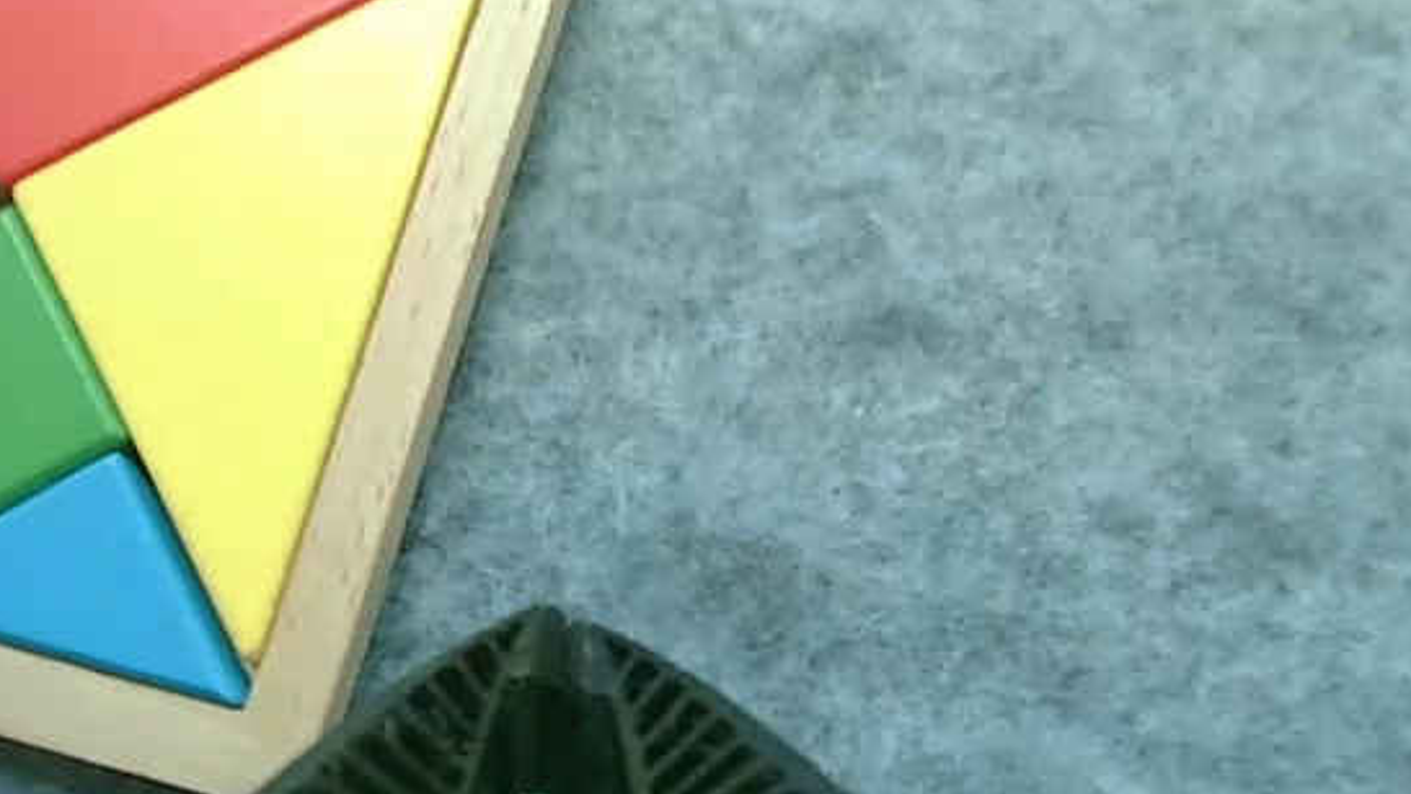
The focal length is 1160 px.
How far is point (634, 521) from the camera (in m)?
0.141
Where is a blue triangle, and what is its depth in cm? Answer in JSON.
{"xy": [81, 572], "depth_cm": 13.2}
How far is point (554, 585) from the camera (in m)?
0.139
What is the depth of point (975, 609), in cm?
13.9
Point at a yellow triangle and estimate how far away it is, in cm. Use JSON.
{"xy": [213, 236], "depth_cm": 14.0}
